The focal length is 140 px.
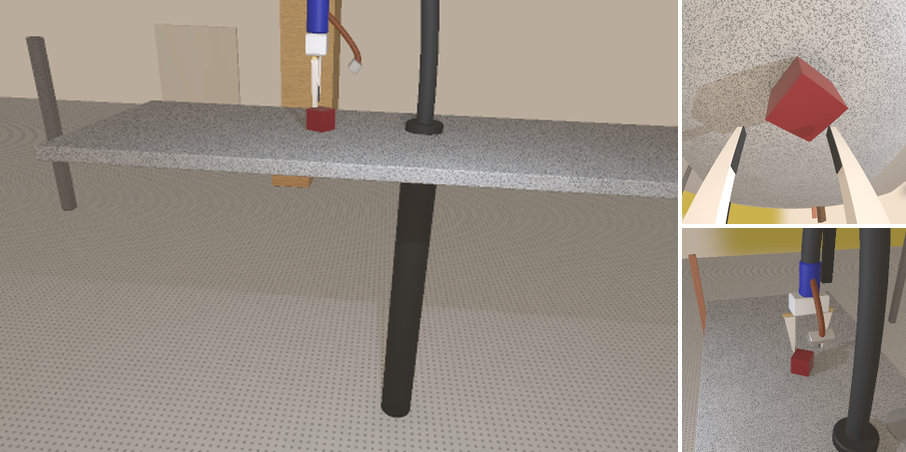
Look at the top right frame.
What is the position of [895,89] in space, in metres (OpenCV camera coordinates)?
(0.140, -0.030, 0.151)

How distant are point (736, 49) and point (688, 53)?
60 mm

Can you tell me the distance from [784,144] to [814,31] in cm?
15.6

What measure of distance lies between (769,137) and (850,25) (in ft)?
0.565

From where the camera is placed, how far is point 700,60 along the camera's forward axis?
11.6 cm

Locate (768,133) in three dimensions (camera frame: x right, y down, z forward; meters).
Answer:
(-0.036, 0.030, 0.186)

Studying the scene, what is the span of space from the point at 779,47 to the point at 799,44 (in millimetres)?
19

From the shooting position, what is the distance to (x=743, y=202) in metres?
0.424

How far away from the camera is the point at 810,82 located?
0.090 m

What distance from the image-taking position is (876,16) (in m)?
0.098

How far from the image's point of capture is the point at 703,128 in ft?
0.583

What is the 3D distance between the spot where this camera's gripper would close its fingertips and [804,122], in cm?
1.6

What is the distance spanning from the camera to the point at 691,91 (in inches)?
5.44

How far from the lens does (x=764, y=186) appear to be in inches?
11.92

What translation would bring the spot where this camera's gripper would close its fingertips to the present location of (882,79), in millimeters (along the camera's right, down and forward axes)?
(116, -55, 33)

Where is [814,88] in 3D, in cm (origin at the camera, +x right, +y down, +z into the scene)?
(1.4, -1.7, 9.3)

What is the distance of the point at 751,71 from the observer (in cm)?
13.1

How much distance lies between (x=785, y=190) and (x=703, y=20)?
1.268 feet

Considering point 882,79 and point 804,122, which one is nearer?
point 804,122

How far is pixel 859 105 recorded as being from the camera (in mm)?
164

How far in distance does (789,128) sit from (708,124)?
0.439 ft
